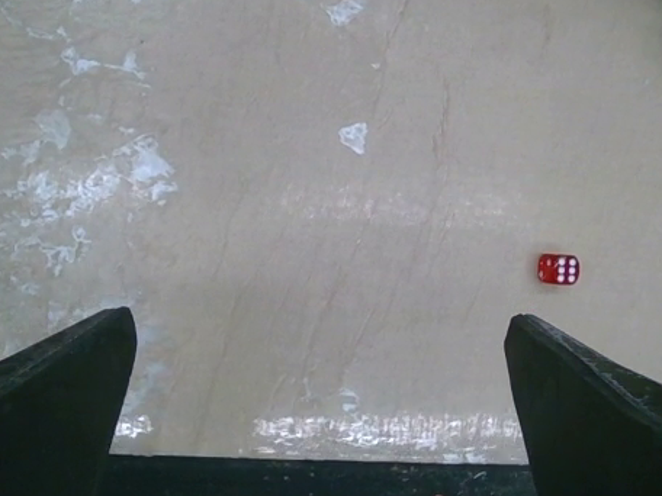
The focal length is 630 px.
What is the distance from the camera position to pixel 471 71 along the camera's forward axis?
357 mm

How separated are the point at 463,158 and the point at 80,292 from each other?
220mm

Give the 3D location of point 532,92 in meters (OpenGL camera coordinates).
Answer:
(0.120, 0.093, -0.365)

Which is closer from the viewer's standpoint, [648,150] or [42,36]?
[42,36]

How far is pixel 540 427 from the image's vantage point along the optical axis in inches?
4.78

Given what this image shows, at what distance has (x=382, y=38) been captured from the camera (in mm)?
346

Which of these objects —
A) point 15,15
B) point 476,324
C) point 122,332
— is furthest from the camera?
point 476,324

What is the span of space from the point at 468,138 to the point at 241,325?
166 mm

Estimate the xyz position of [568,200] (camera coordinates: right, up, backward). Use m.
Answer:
(0.144, 0.029, -0.373)

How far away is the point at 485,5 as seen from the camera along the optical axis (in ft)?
1.17

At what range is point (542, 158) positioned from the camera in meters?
0.37

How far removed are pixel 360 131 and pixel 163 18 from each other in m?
0.12

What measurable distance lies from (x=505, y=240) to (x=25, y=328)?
0.867ft

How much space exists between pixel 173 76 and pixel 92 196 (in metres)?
0.07

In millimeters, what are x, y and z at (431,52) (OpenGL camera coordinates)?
(58, 112, -352)

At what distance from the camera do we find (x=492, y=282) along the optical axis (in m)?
0.37

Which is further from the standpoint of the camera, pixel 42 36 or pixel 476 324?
pixel 476 324

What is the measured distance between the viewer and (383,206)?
1.153 ft

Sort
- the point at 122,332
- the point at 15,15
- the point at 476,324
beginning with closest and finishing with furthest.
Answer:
the point at 122,332 < the point at 15,15 < the point at 476,324

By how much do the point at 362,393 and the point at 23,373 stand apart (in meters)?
0.27

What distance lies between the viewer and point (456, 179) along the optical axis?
1.177ft

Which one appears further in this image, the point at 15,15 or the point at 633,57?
the point at 633,57

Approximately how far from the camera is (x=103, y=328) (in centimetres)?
13.0
